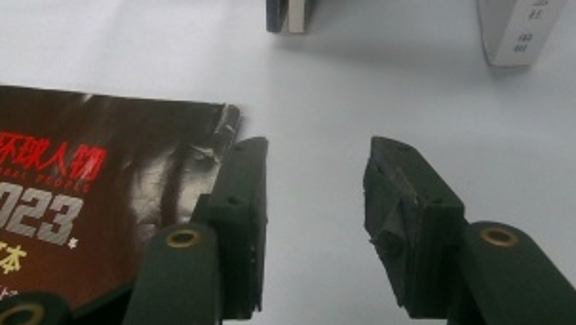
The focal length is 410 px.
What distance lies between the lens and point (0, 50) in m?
0.270

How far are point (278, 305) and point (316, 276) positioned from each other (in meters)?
0.018

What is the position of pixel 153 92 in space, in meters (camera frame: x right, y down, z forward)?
(-0.073, -0.038, 0.219)

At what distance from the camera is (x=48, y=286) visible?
0.179 m

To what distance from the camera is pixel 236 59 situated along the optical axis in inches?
8.44

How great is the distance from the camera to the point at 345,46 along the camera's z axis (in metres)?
0.201

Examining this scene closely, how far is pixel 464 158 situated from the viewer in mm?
164

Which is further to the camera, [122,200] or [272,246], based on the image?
[122,200]

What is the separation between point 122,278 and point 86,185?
5.3 centimetres

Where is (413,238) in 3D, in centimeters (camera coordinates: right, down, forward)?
(2.2, 1.4, 7.5)

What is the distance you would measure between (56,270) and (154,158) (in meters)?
0.064

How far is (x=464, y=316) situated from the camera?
70 mm

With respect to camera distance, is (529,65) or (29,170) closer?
(529,65)

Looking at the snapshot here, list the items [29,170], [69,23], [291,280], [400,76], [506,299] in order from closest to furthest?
[506,299] → [291,280] → [400,76] → [29,170] → [69,23]

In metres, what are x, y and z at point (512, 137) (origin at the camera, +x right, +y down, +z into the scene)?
(0.088, -0.010, 0.163)

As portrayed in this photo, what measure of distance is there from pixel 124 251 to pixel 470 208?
14.1cm

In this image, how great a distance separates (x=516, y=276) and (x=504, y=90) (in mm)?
133

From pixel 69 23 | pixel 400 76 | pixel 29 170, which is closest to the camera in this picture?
pixel 400 76

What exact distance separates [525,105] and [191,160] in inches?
5.66

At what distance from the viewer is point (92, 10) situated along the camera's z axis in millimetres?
265

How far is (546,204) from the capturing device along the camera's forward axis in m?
0.150

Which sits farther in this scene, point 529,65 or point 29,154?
point 29,154

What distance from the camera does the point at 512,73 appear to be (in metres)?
0.174
